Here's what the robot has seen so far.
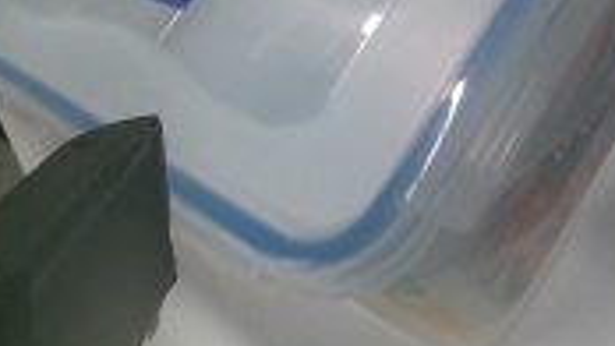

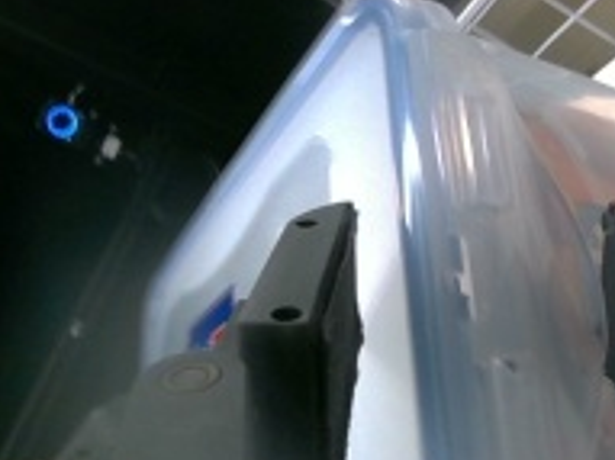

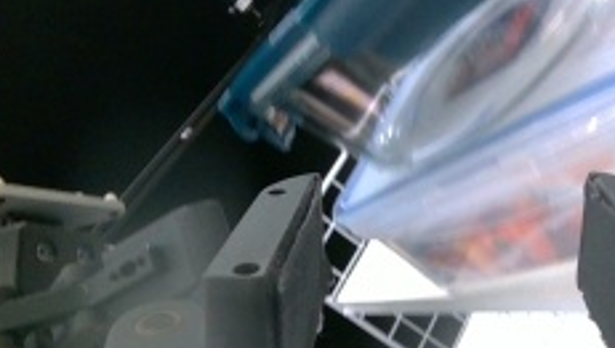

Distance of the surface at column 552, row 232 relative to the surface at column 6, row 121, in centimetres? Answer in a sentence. Measured point to point, the surface at column 6, row 121 and the surface at column 552, row 232 are 126.4 centimetres apart.
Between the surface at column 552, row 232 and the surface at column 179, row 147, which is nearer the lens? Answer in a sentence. For the surface at column 179, row 147 versus the surface at column 552, row 232, closer to the camera is the surface at column 552, row 232.
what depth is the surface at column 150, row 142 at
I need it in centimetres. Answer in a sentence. From where the picture was taken, the surface at column 150, row 142 is about 134.5 centimetres away.
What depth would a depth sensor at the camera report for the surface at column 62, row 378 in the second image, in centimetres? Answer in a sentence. Looking through the camera, the surface at column 62, row 378 in the second image is about 128.9 centimetres away.
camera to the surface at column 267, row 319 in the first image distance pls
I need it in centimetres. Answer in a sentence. The distance from the camera to the surface at column 267, row 319 in the first image is 21.4 centimetres.
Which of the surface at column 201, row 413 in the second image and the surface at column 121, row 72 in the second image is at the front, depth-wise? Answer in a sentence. Of the surface at column 201, row 413 in the second image and the surface at column 121, row 72 in the second image, the one in front from the camera's view is the surface at column 201, row 413 in the second image.
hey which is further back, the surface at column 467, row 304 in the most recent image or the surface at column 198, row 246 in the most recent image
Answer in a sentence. Between the surface at column 467, row 304 in the most recent image and the surface at column 198, row 246 in the most recent image, the more distant from the lens is the surface at column 467, row 304 in the most recent image.
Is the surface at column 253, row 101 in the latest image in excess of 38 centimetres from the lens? No.
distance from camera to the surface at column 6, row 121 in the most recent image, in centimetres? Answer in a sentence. From where the picture was taken, the surface at column 6, row 121 in the most recent image is about 125.5 centimetres away.
